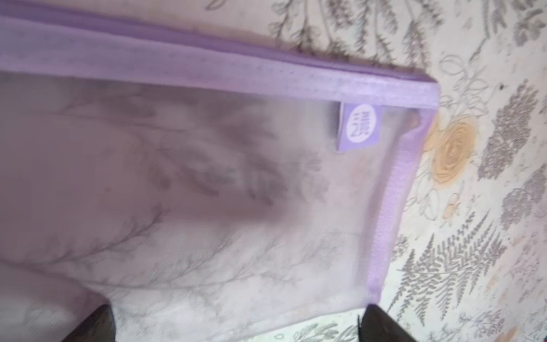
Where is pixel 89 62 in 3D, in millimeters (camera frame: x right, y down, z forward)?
(-46, -25, 62)

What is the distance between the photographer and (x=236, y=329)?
0.406ft

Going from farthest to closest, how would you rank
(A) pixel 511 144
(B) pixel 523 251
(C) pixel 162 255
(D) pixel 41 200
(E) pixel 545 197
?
1. (B) pixel 523 251
2. (E) pixel 545 197
3. (A) pixel 511 144
4. (C) pixel 162 255
5. (D) pixel 41 200

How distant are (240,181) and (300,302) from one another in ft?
0.25

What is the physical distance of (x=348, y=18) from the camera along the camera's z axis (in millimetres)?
98

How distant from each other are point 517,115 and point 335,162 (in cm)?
14.9

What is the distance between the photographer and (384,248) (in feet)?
0.54

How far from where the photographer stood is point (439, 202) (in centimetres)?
17.9

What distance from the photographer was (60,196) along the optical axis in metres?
0.07

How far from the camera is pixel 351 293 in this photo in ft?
0.53

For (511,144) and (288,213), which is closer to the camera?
(288,213)

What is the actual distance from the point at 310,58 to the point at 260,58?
20mm

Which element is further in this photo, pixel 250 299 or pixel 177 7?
pixel 250 299

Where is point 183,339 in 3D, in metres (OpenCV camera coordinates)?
(-0.037, 0.064, 0.110)

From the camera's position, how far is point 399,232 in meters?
0.17

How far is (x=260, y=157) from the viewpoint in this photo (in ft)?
0.32

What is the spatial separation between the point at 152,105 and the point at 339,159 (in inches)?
3.09

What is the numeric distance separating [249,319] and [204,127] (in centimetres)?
8.8

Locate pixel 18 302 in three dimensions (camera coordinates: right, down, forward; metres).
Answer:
(-0.074, 0.036, 0.072)

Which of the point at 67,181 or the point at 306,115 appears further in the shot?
the point at 306,115

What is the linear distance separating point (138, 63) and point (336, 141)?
79mm

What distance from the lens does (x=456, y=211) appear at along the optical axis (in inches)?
7.67

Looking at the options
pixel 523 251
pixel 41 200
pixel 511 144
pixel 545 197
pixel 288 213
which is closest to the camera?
pixel 41 200
